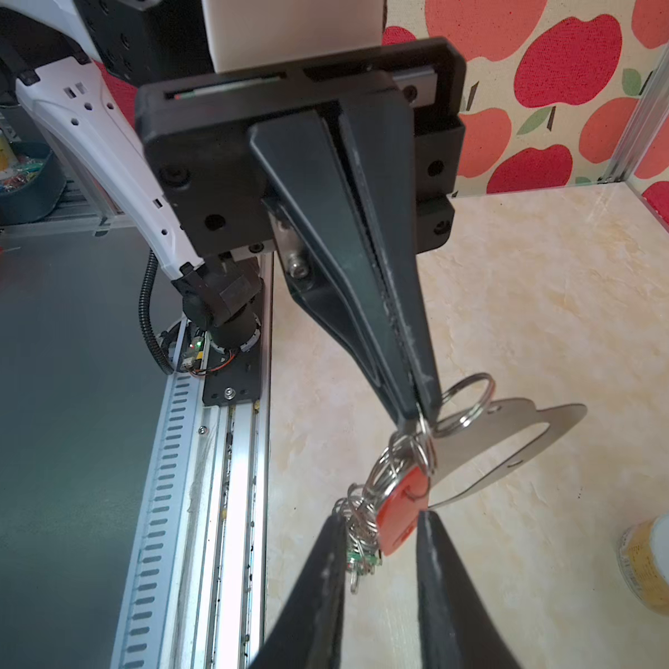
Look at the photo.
Prompt: Tell me the distance from the viewpoint to the red-tag key located at [398, 503]. (Unit: m) Just the number.
Response: 0.104

Prompt: How far is the red-tag key located at [398, 503] laterally from where the fingertips are? (Unit: m) Just the number. Positive means right.
Response: 0.006

